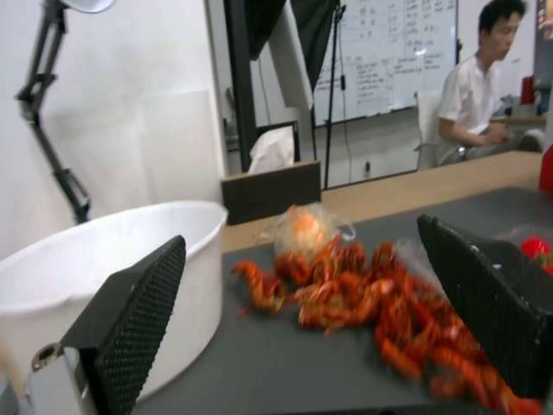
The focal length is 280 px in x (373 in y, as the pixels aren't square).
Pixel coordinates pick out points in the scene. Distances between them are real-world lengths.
the spot at pixel (32, 223) → the spot at pixel (435, 202) length: 90.0 cm
the spot at pixel (251, 363) / the spot at pixel (25, 112) distance: 61.1 cm
range to the spot at pixel (253, 174): 61.0 cm
